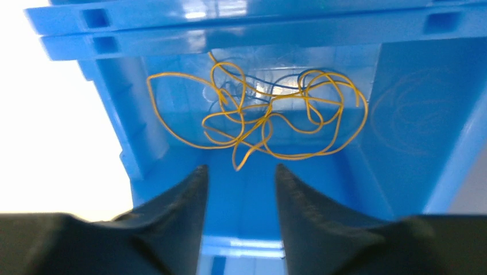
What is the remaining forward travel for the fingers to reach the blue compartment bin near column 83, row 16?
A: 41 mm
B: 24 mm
B
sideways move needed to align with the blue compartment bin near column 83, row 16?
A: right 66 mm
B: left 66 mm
B
